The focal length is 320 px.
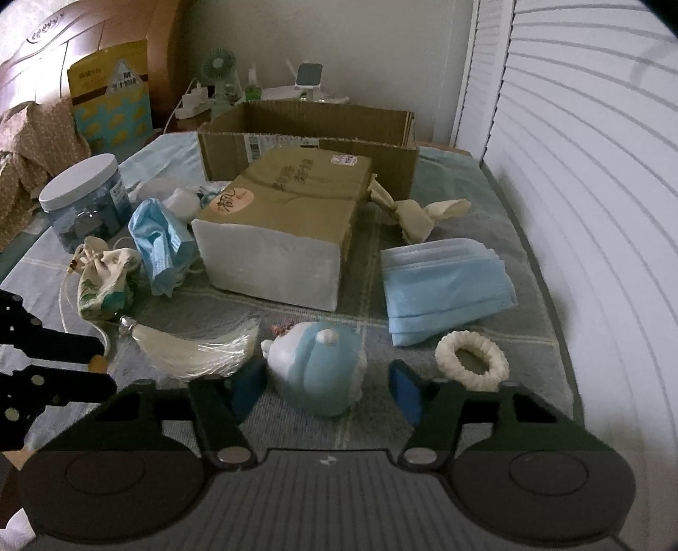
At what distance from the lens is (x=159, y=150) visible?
0.42 metres

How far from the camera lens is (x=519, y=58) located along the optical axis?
290 mm

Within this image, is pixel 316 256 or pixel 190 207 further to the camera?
pixel 190 207

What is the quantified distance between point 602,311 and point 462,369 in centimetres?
12.4

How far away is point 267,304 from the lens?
20.8 centimetres

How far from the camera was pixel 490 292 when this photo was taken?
0.18 m

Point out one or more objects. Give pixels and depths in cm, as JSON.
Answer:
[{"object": "open cardboard box", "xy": [309, 140], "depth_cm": 26.6}, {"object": "white scrunchie", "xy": [473, 360], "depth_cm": 17.6}, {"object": "cream cloth bow", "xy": [407, 212], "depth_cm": 24.2}, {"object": "closed tan box", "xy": [280, 225], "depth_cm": 17.3}, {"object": "lidded jar", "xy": [85, 199], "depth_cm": 22.0}]

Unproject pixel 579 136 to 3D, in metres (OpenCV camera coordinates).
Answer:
(0.217, -0.138, 0.192)

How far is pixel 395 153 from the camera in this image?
0.855ft

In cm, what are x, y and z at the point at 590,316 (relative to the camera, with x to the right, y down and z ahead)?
(19.0, 1.9, 17.7)

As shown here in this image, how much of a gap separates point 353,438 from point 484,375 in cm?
8.0

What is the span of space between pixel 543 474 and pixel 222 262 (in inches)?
7.74

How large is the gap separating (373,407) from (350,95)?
0.96 meters

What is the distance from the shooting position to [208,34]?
716 millimetres

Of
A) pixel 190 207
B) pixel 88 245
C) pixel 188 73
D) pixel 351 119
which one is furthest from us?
pixel 188 73

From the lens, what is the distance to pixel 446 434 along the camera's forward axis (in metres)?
0.06

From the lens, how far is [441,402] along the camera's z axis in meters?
0.08

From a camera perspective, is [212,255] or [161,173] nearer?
[212,255]
